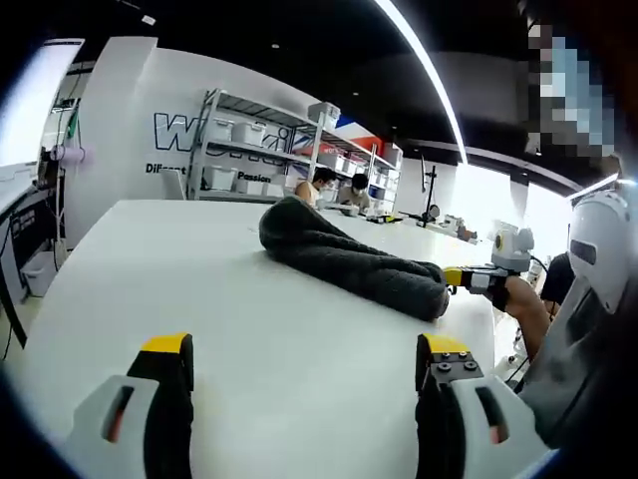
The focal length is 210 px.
Depth comparison between the point at (x=438, y=110) and the point at (x=375, y=200): which is farther? Tell me briefly.
Answer: The point at (x=375, y=200) sits farther back.
Can you see whether the point at (x=302, y=104) or the point at (x=264, y=108) is farther from the camera? Tell me briefly.
Answer: The more distant is the point at (x=302, y=104).
How far does the point at (x=389, y=130) lie from the point of view of this shot? A rough figure will do. Tell me briefly.
Answer: About 4.3 metres from the camera.
how far away is the point at (x=268, y=414) from the camera in this shot
A rough figure will do. Tell me briefly.
Answer: I'd say 0.1 metres.
